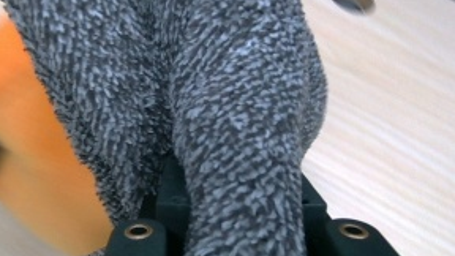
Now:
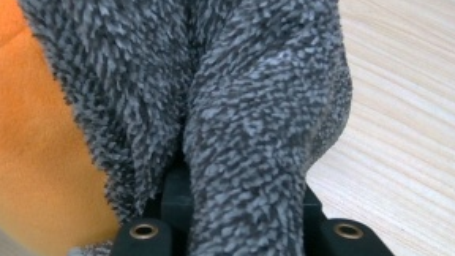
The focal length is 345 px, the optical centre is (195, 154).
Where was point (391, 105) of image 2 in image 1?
[371, 143]
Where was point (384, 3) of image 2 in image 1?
[365, 54]
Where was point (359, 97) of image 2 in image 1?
[343, 134]
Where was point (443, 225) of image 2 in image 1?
[415, 249]
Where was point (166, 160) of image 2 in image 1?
moved
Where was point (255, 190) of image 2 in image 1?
moved
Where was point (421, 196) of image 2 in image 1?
[397, 224]
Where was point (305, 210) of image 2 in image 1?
on the gripper
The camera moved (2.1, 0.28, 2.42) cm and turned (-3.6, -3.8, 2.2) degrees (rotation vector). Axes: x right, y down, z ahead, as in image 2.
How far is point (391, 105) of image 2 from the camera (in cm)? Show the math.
Match in image 1: (371, 143)
Lens distortion: small
Without the rotation = (371, 143) rotated by (3.6, 3.8, -2.2) degrees = (401, 113)
Shift in x = 401 - 391 = 10 px
Pixels from centre = 401 - 195 = 206 px
Depth = (focal length * move right - pixels from centre * move ahead) / shift = (345 * 2.1 - 206 * 2.42) / 10 = (724.5 - 498.52) / 10 = 225.98 / 10 = 22.6 cm
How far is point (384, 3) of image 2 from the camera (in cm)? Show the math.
Match in image 1: (365, 54)
Lens distortion: small
Without the rotation = (365, 54) rotated by (3.6, 3.8, -2.2) degrees = (394, 19)
Shift in y = 19 - 3 = 16 px
Pixels from centre = 19 - 154 = -135 px
Depth = (focal length * move down - pixels from centre * move ahead) / shift = (345 * 0.28 - (-135) * 2.42) / 16 = (96.6 - (-326.7)) / 16 = 423.3 / 16 = 26.5 cm
